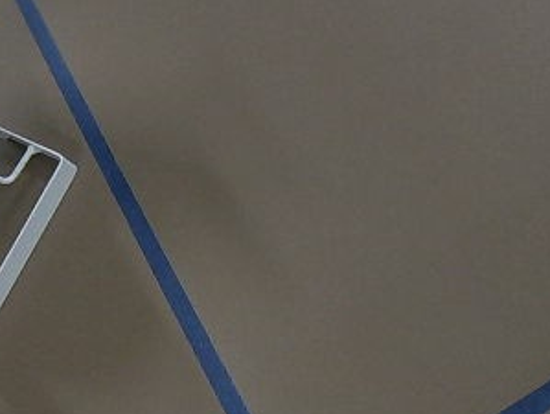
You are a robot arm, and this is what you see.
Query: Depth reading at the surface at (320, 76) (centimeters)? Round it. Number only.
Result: 44
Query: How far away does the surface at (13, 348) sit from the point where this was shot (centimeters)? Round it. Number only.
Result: 45
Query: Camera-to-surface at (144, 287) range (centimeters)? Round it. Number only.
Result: 43
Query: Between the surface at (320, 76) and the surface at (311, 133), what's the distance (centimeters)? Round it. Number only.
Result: 3
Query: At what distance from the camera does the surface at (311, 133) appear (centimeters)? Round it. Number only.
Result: 43
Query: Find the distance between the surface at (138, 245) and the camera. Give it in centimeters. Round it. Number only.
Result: 44
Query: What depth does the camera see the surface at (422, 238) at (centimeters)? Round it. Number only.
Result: 39
